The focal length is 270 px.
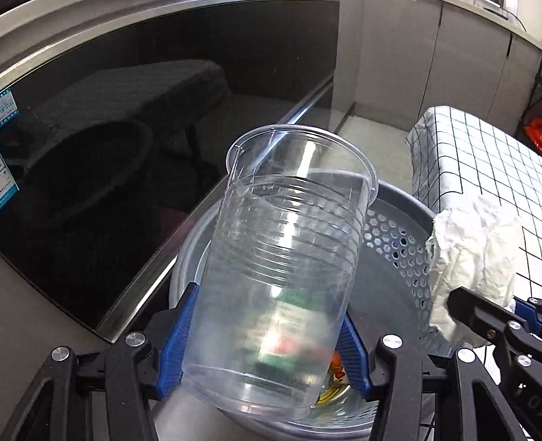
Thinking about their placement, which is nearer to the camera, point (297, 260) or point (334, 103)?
point (297, 260)

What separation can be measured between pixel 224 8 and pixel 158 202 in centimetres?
24.6

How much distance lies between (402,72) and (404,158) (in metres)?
0.432

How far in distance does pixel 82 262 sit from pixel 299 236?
0.222 m

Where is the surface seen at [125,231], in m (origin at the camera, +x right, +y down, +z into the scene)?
(-0.151, 0.011, 0.247)

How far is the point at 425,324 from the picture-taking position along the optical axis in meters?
0.233

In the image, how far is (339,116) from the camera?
1.038m

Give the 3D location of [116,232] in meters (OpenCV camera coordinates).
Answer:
(-0.155, 0.012, 0.236)

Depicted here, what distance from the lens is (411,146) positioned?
562 millimetres

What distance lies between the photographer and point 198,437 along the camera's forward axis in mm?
391

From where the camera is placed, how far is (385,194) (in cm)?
27.0

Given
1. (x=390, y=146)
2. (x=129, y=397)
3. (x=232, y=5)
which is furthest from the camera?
(x=390, y=146)

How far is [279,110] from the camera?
492mm

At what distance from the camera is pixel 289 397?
77 millimetres

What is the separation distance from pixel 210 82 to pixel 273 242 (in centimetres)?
27.2

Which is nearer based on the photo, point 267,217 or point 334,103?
point 267,217

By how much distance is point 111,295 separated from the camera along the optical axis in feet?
0.817

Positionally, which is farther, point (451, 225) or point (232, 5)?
point (232, 5)

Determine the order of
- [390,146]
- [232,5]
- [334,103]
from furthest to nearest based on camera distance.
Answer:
[390,146], [334,103], [232,5]

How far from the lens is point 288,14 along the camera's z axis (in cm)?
36.9

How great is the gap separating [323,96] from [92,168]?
0.701 meters

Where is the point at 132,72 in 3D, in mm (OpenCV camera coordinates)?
(-119, -129, 183)

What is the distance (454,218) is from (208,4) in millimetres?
309
